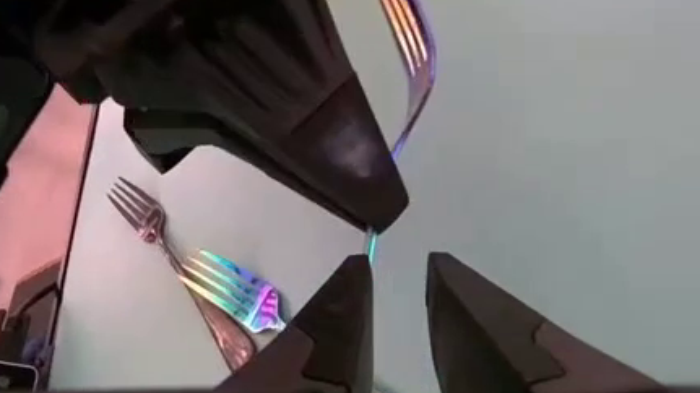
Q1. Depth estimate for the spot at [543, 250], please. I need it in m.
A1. 0.203m.

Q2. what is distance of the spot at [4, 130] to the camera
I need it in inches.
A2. 5.6in.

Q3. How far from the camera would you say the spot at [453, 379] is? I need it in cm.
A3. 8.4cm.

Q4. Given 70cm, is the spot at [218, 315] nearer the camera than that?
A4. Yes.

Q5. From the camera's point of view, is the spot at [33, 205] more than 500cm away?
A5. No.

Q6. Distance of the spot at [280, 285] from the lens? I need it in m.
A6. 0.277m.

